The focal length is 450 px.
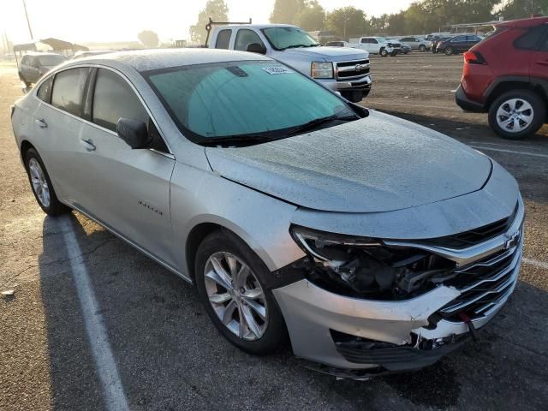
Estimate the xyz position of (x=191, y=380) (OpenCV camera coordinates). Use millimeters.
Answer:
(-471, 998, 2586)

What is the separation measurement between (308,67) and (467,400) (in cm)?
780

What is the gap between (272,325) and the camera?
8.05 feet

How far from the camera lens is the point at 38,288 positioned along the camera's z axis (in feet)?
12.0

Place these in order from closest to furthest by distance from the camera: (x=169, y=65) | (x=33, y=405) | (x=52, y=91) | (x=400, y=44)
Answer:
(x=33, y=405) → (x=169, y=65) → (x=52, y=91) → (x=400, y=44)

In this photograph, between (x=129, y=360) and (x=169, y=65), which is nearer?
(x=129, y=360)

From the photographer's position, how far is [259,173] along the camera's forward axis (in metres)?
2.48

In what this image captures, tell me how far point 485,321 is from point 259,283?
1186 millimetres

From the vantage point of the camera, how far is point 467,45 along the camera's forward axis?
35500 millimetres

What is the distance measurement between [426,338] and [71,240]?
3651 millimetres

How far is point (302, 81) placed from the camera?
3844mm

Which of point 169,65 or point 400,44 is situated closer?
point 169,65

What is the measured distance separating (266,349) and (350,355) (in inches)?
24.3

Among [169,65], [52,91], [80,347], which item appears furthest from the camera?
[52,91]

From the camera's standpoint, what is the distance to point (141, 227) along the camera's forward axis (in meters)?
3.29

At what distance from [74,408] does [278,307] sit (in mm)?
1239

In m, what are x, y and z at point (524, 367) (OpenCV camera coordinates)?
(1.39, 0.90, 2.52)

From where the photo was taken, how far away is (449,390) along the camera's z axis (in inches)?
94.0

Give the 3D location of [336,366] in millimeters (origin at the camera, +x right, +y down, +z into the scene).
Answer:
(309, 805, 2262)

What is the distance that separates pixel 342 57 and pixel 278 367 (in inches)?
308

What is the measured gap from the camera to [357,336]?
213 cm

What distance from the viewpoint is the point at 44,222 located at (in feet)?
16.5

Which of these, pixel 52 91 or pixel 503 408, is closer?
pixel 503 408
